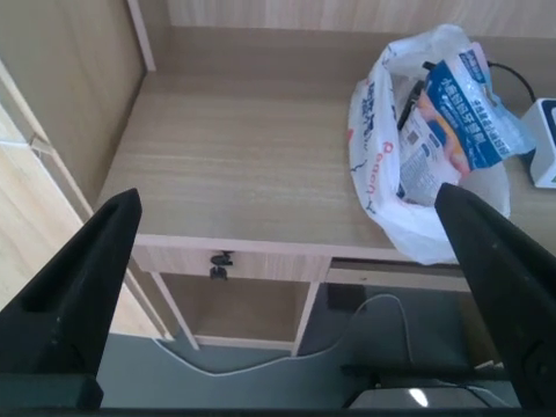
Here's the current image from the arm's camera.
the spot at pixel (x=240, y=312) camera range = 1026 mm.
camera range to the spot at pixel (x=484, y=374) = 1090 mm.
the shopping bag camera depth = 478 mm.
